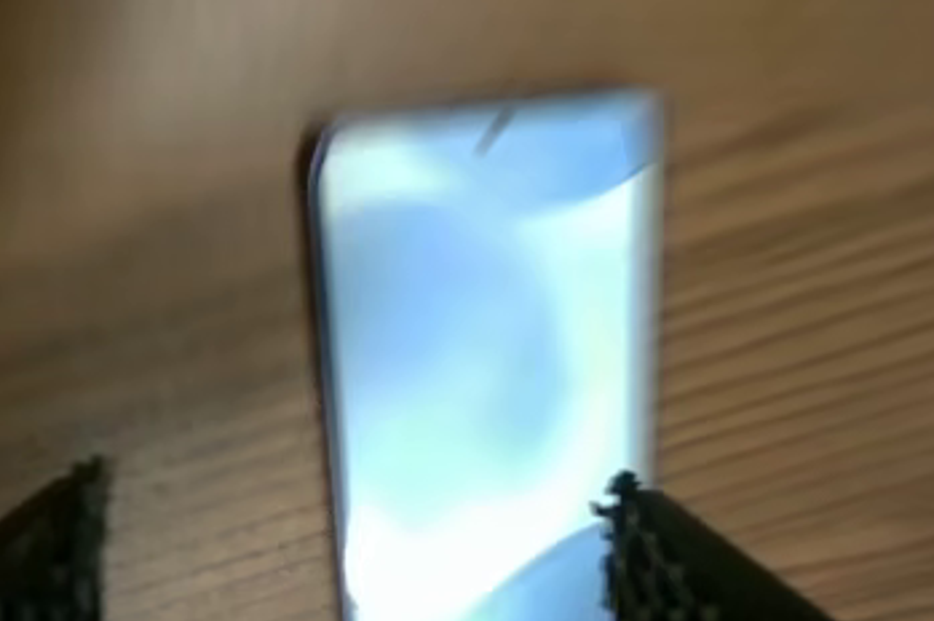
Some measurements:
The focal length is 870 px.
Q: how far ahead along the gripper direction is the phone seen at (485, 351)
A: around 8.7 centimeters
Q: Which side would I find the phone seen at (485, 351) on relative to my fingers, left or right?
A: right
